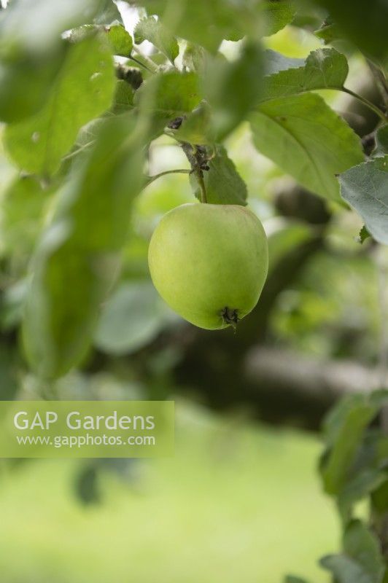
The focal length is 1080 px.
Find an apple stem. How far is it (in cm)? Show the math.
Pixel: (198, 165)
Opposite edges: (191, 143), (206, 202)
Size in the image = sqrt((206 - 191)**2 + (202 - 143)**2) = 61 px
True size ~ 3.1 cm
Distance = focal length * true size / size in the image = 1080 * 3.1 / 61 = 54.9 cm
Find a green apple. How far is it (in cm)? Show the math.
Pixel: (209, 262)
Opposite edges: (195, 202), (225, 326)
Size in the image = sqrt((225 - 195)**2 + (326 - 202)**2) = 128 px
True size ~ 6.3 cm
Distance = focal length * true size / size in the image = 1080 * 6.3 / 128 = 53.2 cm
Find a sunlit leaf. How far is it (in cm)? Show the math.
Pixel: (64, 108)
Opposite edges: (23, 169), (106, 45)
Size in the image = sqrt((106 - 23)**2 + (169 - 45)**2) = 149 px
True size ~ 6.8 cm
Distance = focal length * true size / size in the image = 1080 * 6.8 / 149 = 49.3 cm
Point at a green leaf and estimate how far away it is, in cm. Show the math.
Pixel: (82, 250)
Opposite edges: (40, 374), (127, 114)
Size in the image = sqrt((127 - 40)**2 + (374 - 114)**2) = 274 px
True size ~ 9.8 cm
Distance = focal length * true size / size in the image = 1080 * 9.8 / 274 = 38.6 cm
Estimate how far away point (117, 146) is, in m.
0.398
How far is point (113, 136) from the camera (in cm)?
39.7
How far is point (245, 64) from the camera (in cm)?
39.5
